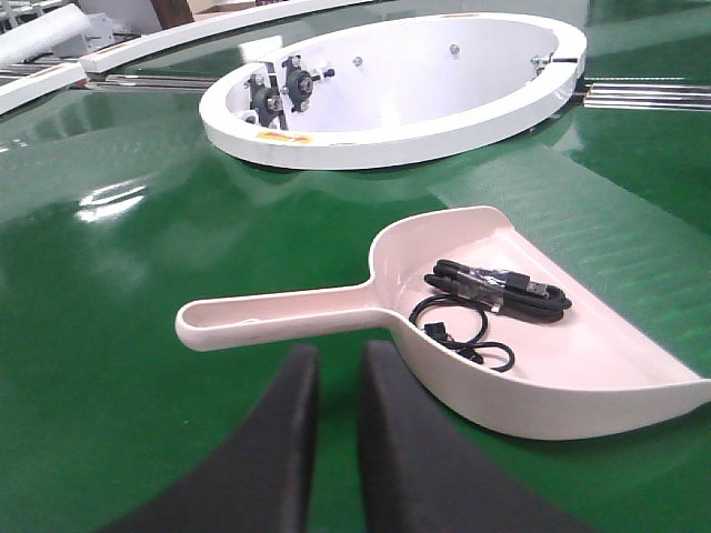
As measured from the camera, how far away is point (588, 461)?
0.985 feet

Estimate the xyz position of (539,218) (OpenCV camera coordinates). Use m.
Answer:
(0.185, -0.023, 0.507)

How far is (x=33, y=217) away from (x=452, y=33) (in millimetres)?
818

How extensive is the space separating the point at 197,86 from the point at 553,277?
877mm

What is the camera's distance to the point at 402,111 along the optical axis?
1.154 metres

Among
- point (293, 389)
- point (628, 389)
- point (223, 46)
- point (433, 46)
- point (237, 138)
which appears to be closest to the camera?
point (293, 389)

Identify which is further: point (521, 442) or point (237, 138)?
point (237, 138)

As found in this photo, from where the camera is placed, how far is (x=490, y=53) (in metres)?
1.040

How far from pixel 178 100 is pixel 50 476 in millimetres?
799

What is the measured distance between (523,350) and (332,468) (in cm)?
15.1

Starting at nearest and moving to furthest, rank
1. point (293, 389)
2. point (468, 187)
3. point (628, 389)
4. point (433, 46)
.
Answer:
point (293, 389) → point (628, 389) → point (468, 187) → point (433, 46)

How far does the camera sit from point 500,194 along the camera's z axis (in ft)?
1.812

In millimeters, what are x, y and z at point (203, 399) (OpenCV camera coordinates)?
(-94, 109, 382)

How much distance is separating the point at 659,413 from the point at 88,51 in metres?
1.814

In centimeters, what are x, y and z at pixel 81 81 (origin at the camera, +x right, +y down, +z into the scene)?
(-58.4, -36.6, 125.5)

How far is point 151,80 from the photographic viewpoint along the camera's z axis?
118.1 centimetres

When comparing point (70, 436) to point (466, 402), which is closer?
point (466, 402)

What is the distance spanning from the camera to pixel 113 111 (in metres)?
1.025

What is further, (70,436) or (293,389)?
(70,436)

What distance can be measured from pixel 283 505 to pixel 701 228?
50.2cm

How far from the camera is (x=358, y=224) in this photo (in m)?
0.547

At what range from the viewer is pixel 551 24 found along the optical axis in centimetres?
91.1

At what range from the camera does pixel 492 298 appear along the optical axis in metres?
0.397
